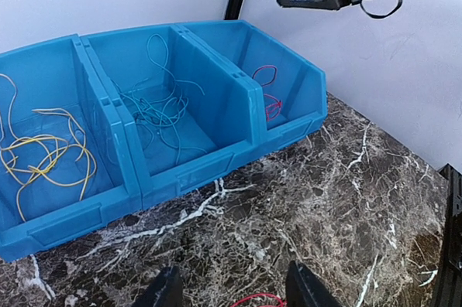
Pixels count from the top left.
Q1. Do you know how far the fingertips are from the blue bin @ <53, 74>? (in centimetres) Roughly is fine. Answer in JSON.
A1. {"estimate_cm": 35}

